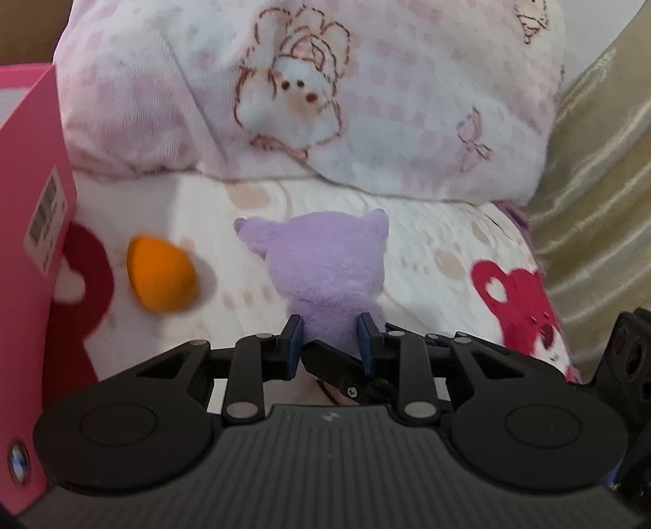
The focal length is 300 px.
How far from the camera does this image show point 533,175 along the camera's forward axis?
0.380 metres

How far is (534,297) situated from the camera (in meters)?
0.347

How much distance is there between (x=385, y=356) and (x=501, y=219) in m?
0.393

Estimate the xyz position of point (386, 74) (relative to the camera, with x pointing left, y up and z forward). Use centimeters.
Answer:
(-5.1, 15.5, 23.1)

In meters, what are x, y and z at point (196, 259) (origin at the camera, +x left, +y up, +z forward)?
(0.087, -0.004, 0.189)

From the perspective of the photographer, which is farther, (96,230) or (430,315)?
(430,315)

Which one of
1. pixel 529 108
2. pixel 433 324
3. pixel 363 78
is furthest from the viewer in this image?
pixel 529 108

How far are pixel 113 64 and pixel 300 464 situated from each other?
0.734ft

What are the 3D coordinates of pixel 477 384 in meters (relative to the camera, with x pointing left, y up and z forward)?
(-0.037, -0.033, 0.065)

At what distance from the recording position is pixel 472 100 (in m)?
0.275

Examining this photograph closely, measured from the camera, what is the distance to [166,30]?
13.8 cm

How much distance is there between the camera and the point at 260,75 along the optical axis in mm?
182

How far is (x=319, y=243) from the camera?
0.170 m

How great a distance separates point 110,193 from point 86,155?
0.036m

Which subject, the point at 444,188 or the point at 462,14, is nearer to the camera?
the point at 462,14

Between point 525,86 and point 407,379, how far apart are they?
40.4 cm

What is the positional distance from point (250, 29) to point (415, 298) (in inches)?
9.80

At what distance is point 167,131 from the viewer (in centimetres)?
17.8

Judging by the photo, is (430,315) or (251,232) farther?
(430,315)

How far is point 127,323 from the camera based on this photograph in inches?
5.81

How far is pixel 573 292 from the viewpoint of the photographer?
53.9 centimetres

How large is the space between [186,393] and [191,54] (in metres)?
0.196

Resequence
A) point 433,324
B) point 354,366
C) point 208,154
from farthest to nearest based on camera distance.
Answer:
point 433,324, point 208,154, point 354,366
